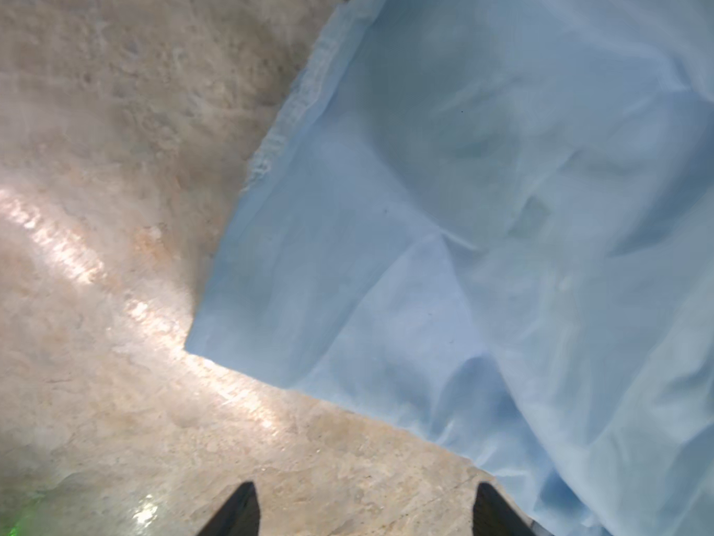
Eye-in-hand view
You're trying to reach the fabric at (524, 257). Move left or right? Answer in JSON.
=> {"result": "right"}
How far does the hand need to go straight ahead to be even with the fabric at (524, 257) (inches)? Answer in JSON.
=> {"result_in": 4.0}
